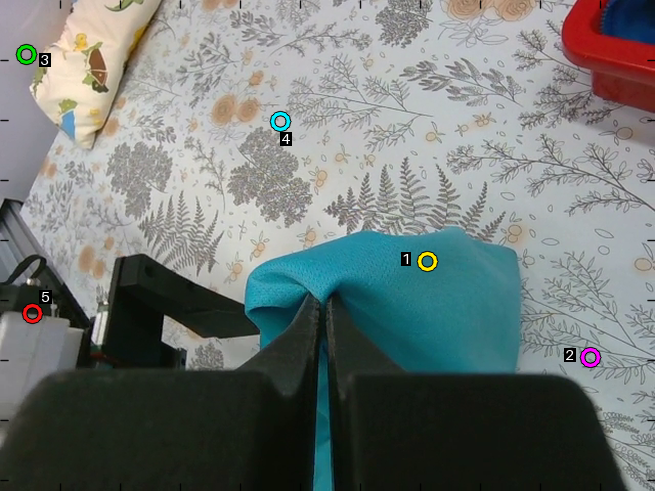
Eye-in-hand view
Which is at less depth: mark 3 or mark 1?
mark 1
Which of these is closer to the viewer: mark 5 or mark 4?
mark 5
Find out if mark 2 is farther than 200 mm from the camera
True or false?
true
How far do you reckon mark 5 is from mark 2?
309 mm
